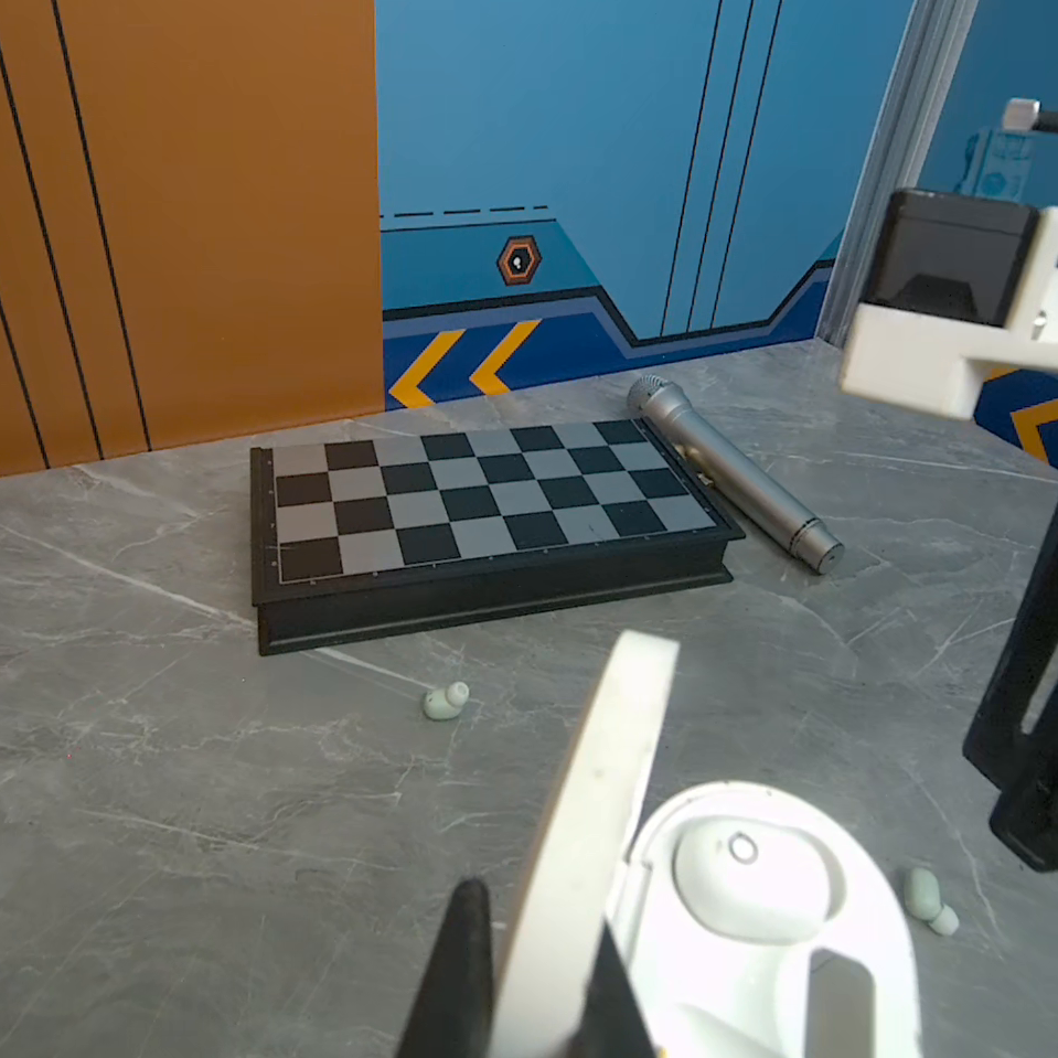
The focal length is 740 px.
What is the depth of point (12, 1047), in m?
0.275
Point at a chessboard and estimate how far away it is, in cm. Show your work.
Location: (407, 534)
Opposite edges: (253, 551), (713, 498)
Apparent size = sqrt((713 - 253)^2 + (551 - 498)^2) = 463 px
Real size ≈ 31.2 cm
Distance = focal length * real size / apparent size = 740 * 31.2 / 463 = 49.9 cm
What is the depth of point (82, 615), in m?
0.446
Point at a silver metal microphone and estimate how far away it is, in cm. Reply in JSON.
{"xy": [656, 402], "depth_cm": 64.8}
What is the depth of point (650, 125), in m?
0.691
